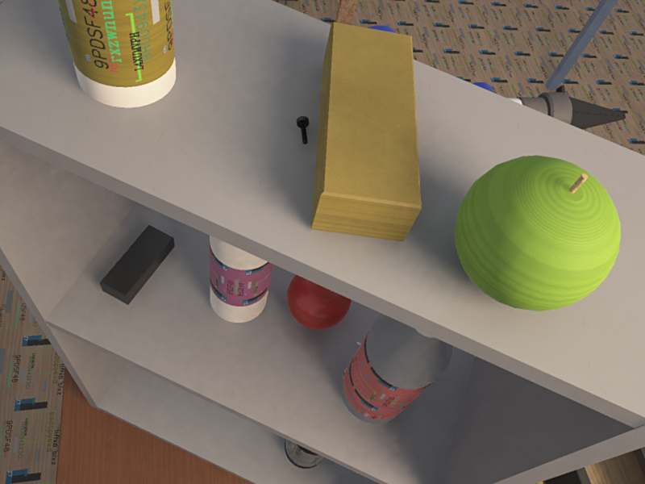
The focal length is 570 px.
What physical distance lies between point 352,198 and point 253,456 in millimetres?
652

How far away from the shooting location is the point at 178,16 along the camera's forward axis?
35.8cm

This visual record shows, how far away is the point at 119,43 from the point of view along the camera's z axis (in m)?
0.276

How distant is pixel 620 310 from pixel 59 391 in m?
1.756

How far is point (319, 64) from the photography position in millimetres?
357

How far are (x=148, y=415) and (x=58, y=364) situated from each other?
3.601ft

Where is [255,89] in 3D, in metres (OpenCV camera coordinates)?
(-0.040, -0.091, 0.336)

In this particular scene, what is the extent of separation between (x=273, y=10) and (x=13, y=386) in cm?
170.1

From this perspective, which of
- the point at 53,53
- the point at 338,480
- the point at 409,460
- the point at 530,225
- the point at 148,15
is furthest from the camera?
the point at 338,480

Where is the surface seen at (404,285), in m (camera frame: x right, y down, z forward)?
(0.041, 0.022, 0.283)

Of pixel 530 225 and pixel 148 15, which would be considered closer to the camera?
pixel 530 225

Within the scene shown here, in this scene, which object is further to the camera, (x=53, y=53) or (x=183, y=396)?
(x=183, y=396)

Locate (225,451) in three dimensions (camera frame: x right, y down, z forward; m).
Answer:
(-0.140, 0.301, 0.814)

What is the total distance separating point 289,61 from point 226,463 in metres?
0.633

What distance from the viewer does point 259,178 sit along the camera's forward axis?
0.302 meters

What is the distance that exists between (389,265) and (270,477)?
620 mm

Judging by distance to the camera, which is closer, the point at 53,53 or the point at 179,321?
the point at 53,53

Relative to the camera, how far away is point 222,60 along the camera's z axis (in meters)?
0.344

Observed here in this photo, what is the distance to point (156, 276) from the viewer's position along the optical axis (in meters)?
0.600

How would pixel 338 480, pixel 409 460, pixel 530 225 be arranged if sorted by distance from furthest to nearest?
pixel 338 480 → pixel 409 460 → pixel 530 225

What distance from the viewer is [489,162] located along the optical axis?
33.7 centimetres

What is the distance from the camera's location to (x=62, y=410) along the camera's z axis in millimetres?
819

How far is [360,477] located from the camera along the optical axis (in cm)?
82.6
